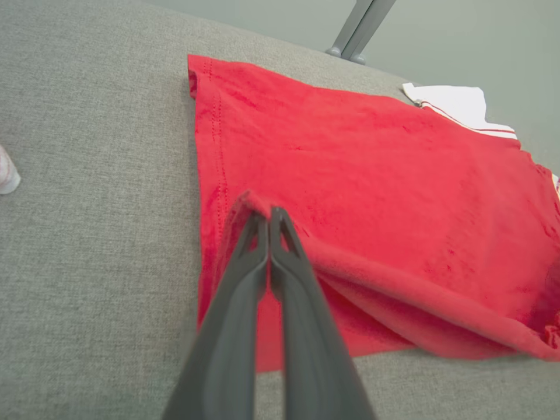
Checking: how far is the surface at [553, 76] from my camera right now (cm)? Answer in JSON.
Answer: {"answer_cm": 74.8}
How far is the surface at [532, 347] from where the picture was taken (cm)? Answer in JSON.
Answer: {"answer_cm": 20.5}
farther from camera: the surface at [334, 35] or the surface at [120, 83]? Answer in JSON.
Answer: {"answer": "surface at [334, 35]"}
